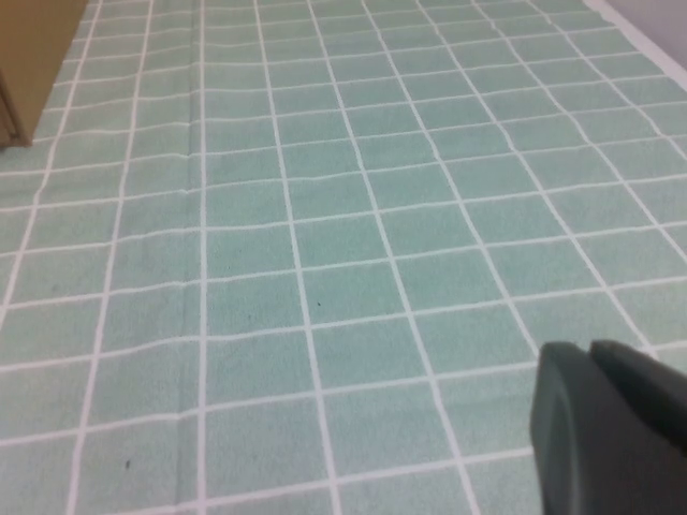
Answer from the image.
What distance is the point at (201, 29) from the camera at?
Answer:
Its depth is about 0.551 m.
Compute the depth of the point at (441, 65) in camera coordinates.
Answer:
Estimated at 0.488 m.
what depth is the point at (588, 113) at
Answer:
It's 0.431 m away.
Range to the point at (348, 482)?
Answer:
0.240 m.
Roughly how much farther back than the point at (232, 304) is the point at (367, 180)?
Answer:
By about 0.072 m.
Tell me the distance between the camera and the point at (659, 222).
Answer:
The point at (659, 222) sits about 0.346 m away.
